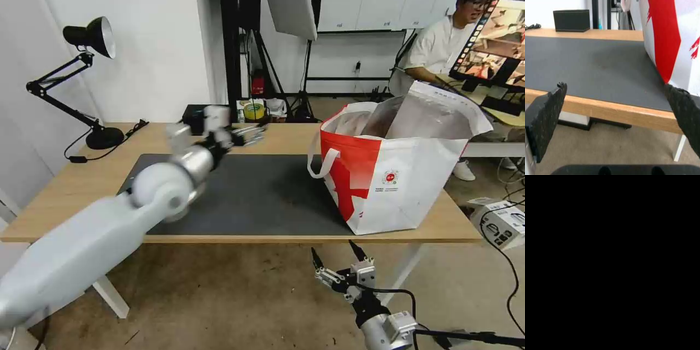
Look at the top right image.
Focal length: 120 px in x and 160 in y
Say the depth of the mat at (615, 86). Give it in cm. The depth is 27.3cm.
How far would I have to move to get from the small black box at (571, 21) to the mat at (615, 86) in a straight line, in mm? Close to 609mm.
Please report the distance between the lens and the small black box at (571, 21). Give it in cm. Approximately 72.6cm.
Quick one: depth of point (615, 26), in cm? Looks like 189.6cm.
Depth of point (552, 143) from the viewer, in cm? Somewhere near 109.4cm.
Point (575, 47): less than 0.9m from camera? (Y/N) Y
